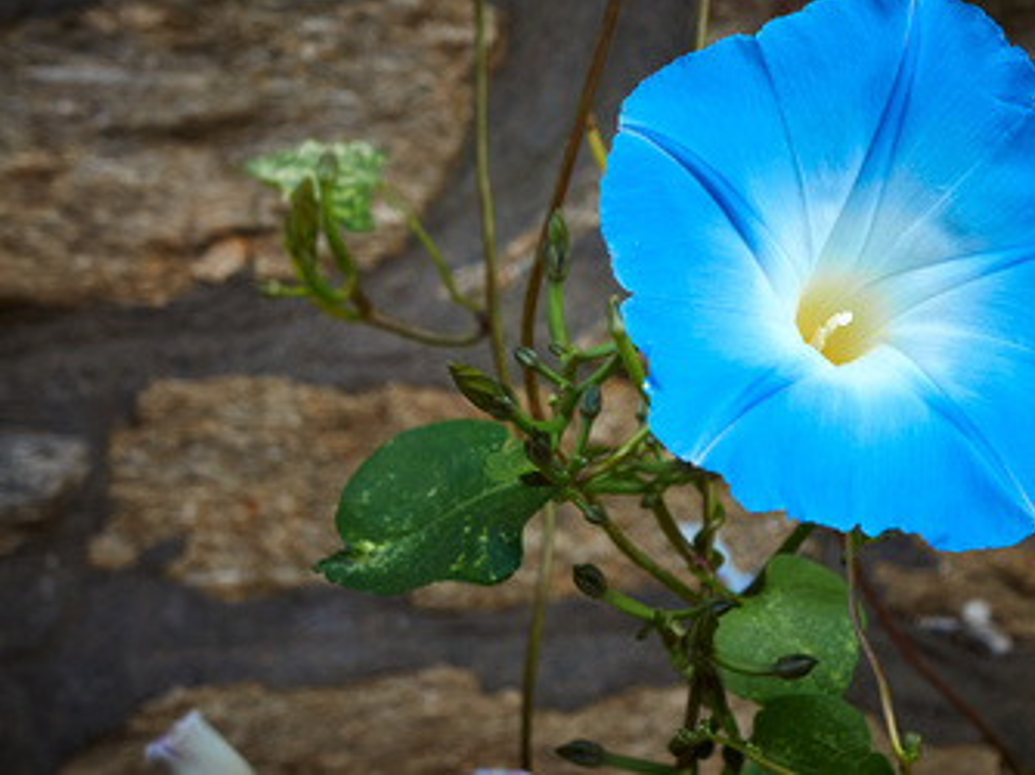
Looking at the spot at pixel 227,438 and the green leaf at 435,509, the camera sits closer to the green leaf at 435,509.
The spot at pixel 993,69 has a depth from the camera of 0.32m.
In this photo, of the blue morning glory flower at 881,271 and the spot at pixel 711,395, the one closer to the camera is the spot at pixel 711,395.
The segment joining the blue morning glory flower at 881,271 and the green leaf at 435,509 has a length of 0.08m.
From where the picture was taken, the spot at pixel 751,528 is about 0.48m away.
